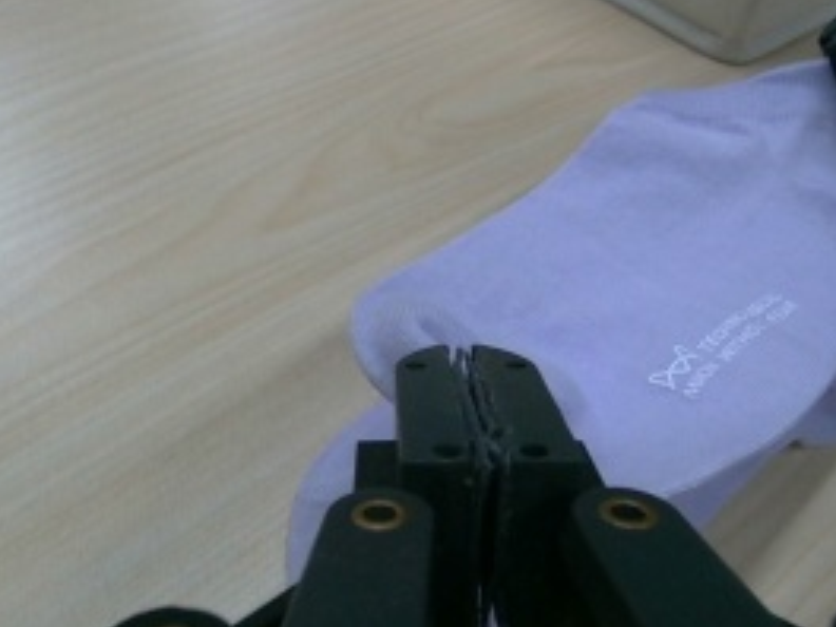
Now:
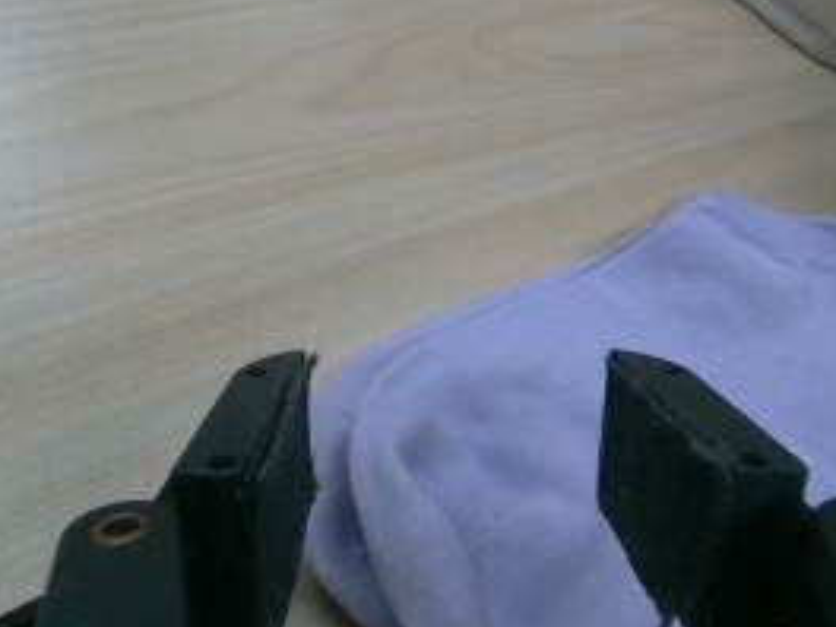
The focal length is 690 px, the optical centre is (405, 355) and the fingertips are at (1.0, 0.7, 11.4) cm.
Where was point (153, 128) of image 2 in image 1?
[141, 278]
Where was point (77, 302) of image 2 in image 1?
[106, 438]
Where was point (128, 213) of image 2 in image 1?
[132, 357]
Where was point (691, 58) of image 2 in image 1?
[600, 89]
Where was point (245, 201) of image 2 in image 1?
[222, 324]
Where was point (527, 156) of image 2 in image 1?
[453, 225]
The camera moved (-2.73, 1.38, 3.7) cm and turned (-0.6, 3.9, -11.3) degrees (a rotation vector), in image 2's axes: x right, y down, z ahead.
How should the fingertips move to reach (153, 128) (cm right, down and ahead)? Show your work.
Same point in image 1: (141, 278)
Lens distortion: small
Corrected for the turn = (141, 278) rotated by (0.6, -3.9, 11.3) degrees = (107, 212)
Shift in y = 212 - 128 = 84 px
Pixels from centre = 212 - 355 = -143 px
Depth = (focal length * move down - pixels from centre * move ahead) / shift = (690 * 1.38 - (-143) * 3.7) / 84 = (952.2 - (-529.1)) / 84 = 1481.3 / 84 = 17.6 cm
Right of the camera = (x - centre x) * depth / focal length = (153 - 405) * 17.6 / 690 = -6.4 cm
Down from the camera = (y - centre y) * depth / focal length = (128 - 355) * 17.6 / 690 = -5.8 cm
From the fingertips = (right, down, depth) - fingertips = (-6.4, -5.8, 17.6) - (1.0, 0.7, 11.4) = (-7.4, -6.5, 6.2) cm
Would the fingertips close on that exact spot? no
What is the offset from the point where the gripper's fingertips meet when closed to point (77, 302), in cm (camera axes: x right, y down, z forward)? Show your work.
Same point in image 1: (106, 438)
Lens distortion: small
Corrected for the turn = (106, 438) rotated by (0.6, -3.9, 11.3) degrees = (39, 367)
Shift in y = 367 - 302 = 65 px
Pixels from centre = 367 - 355 = 12 px
Depth = (focal length * move down - pixels from centre * move ahead) / shift = (690 * 1.38 - 12 * 3.7) / 65 = (952.2 - 44.4) / 65 = 907.8 / 65 = 14.0 cm
Right of the camera = (x - centre x) * depth / focal length = (77 - 405) * 14.0 / 690 = -6.7 cm
Down from the camera = (y - centre y) * depth / focal length = (302 - 355) * 14.0 / 690 = -1.1 cm
From the fingertips = (right, down, depth) - fingertips = (-6.7, -1.1, 14.0) - (1.0, 0.7, 11.4) = (-7.7, -1.8, 2.6) cm
Would the fingertips close on that exact spot? no
